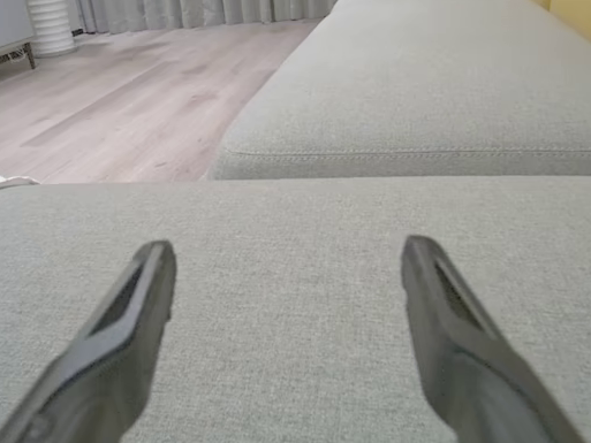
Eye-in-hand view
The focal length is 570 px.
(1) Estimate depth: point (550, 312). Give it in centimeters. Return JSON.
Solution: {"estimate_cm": 27.9}
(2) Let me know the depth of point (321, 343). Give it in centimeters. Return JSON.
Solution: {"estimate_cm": 27.0}
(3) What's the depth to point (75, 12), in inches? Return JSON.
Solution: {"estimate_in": 150.8}
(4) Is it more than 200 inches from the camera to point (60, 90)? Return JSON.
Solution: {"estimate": false}
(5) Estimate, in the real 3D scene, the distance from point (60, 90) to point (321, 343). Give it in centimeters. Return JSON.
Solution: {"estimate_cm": 250.8}
